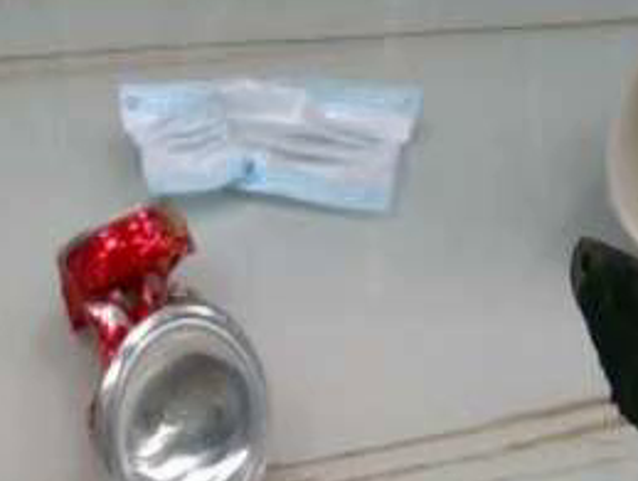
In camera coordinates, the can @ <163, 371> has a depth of 24 centimeters.
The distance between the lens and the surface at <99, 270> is 30 centimeters.
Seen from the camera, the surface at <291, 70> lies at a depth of 52 centimeters.
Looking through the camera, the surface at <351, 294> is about 35 centimeters away.
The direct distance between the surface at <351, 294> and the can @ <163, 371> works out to 13 centimeters.
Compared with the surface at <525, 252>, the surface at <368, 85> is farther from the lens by 13 centimeters.
